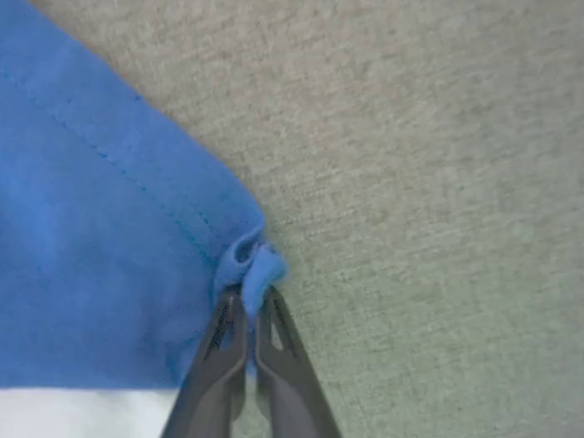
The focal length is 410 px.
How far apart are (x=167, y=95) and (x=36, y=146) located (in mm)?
32

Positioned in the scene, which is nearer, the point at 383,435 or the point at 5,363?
the point at 5,363

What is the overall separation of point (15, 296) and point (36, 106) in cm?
4.4

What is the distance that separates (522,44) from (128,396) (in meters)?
0.123

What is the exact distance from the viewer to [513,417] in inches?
4.24

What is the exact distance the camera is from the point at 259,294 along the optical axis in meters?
0.089

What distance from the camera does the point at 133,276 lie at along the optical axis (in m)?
0.090

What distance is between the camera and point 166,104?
0.310 ft

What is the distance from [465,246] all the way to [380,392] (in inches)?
1.66

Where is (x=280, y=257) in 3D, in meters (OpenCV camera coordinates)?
(-0.003, 0.009, 0.092)

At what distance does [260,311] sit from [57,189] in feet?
0.172

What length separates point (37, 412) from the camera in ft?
0.308

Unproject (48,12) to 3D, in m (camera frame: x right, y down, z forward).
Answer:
(-0.058, -0.049, 0.094)

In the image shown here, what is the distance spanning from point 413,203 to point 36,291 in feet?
0.293

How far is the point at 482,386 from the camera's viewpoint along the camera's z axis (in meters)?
0.106

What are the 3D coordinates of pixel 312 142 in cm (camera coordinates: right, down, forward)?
(0.4, -1.7, 9.6)

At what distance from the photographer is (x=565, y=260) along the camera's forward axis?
100 millimetres

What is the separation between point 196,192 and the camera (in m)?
0.092

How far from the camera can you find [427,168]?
0.097 metres

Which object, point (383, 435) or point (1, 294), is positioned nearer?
point (1, 294)
